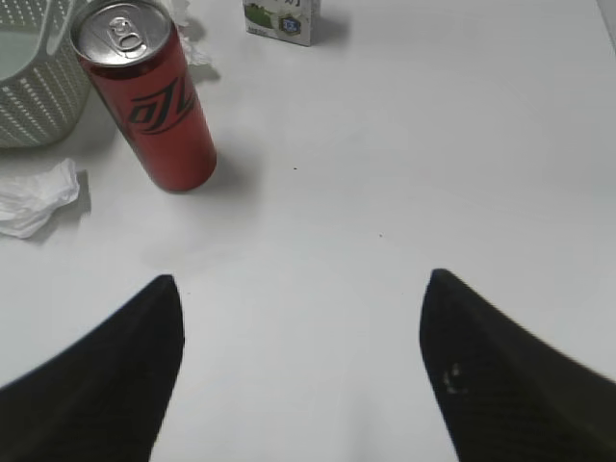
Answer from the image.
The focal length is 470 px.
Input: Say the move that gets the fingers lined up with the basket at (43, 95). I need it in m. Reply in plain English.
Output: Just 0.178 metres left and 0.011 metres up.
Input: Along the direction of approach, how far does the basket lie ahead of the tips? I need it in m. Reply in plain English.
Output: 0.242 metres more.
